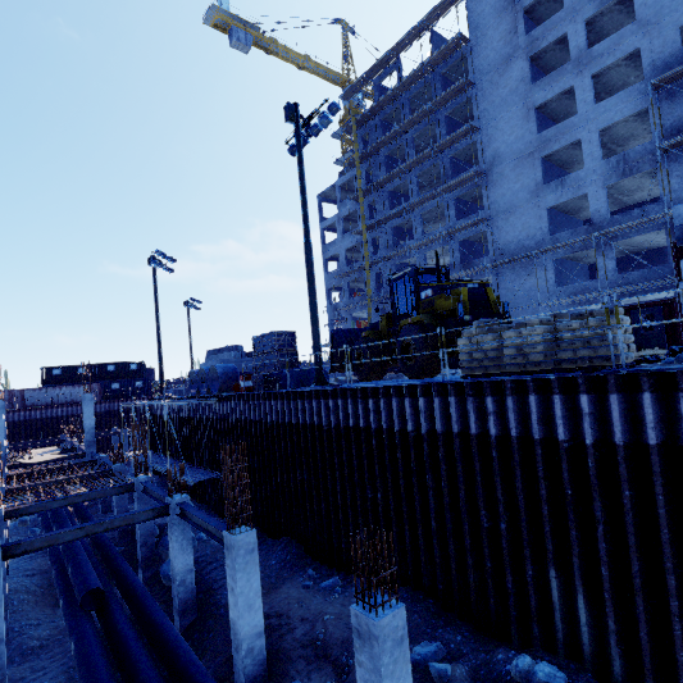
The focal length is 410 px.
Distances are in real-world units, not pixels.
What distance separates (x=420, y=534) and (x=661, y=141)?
2950 cm

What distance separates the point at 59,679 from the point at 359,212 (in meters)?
45.4

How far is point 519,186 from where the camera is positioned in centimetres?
3328

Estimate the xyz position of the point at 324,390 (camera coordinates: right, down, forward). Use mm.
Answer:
(-579, 1725, 14322)

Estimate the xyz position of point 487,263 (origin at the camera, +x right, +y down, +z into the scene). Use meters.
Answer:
(12.61, -6.69, 35.58)

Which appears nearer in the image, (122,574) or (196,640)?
(196,640)

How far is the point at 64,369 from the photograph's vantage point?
55.7 metres

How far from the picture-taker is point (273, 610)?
12.2m

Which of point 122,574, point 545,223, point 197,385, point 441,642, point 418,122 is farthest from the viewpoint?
point 418,122

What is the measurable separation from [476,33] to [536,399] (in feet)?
131

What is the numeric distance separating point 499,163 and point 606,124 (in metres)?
7.93

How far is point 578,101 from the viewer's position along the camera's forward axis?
98.0 feet

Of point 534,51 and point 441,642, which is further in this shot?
point 534,51

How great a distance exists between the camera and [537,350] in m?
9.42

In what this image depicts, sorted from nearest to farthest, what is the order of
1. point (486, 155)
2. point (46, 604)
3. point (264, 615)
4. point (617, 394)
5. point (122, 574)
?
point (617, 394) → point (264, 615) → point (122, 574) → point (46, 604) → point (486, 155)

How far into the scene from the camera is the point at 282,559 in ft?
50.3

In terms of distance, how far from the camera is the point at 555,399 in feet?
26.8

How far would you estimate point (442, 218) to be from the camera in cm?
4453

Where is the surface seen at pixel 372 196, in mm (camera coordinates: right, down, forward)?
(3468, -16184, 46550)

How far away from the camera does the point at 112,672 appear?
9612 millimetres

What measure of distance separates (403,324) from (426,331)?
52.4 inches

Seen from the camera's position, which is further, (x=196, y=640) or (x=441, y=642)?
(x=196, y=640)

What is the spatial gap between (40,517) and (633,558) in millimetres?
28959
